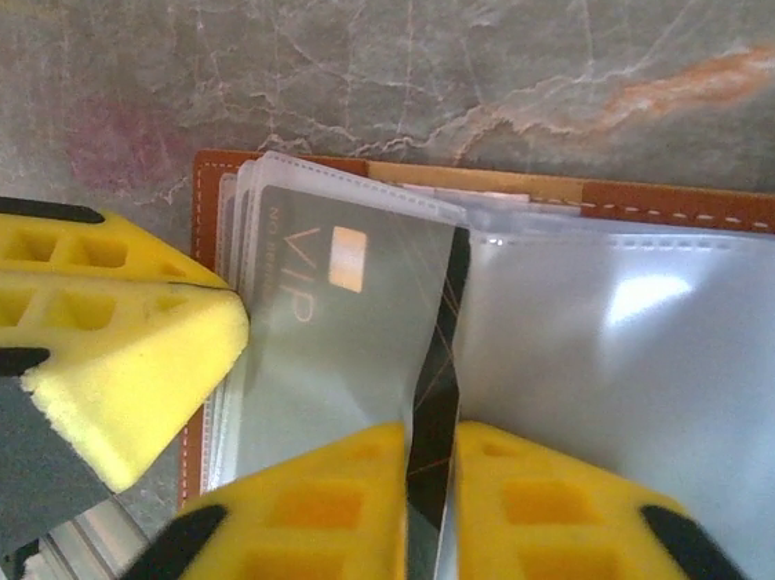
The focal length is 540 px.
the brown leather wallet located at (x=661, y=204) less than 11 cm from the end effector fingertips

yes

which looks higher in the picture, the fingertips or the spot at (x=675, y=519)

the fingertips

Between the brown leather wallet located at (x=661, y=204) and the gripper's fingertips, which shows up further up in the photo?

the brown leather wallet located at (x=661, y=204)

